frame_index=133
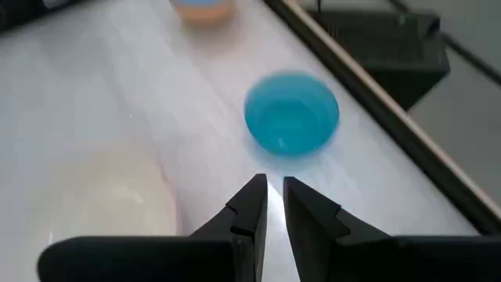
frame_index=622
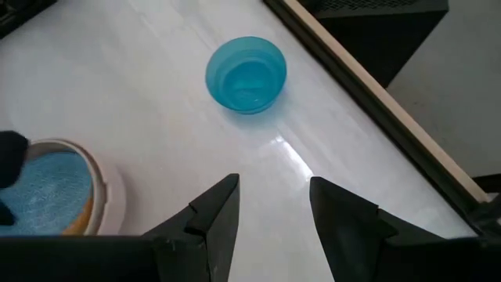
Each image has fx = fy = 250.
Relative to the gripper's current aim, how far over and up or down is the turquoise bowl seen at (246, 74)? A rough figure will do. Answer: 0.02 metres to the left and 0.01 metres up, then it's aligned.
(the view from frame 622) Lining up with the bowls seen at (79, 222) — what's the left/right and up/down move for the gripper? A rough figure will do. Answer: Roughly 0.21 metres to the left and 0.13 metres down.
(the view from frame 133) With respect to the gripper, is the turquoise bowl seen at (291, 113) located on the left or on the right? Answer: From what I can see, right.
